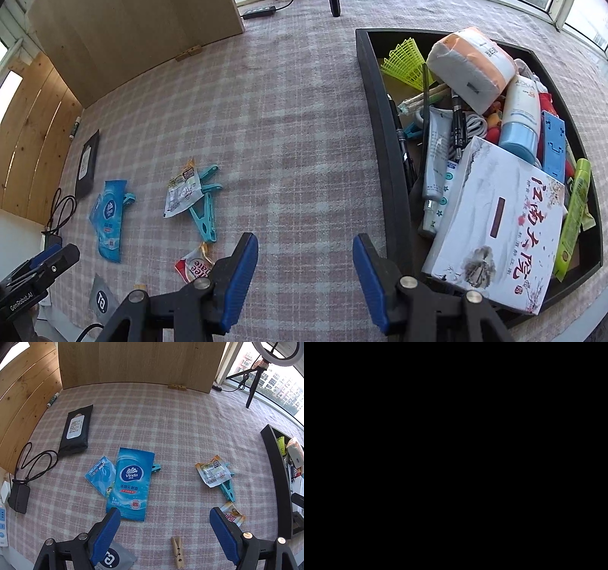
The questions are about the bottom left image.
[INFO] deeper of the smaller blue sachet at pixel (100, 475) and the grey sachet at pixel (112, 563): the smaller blue sachet
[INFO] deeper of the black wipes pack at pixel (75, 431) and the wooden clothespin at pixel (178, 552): the black wipes pack
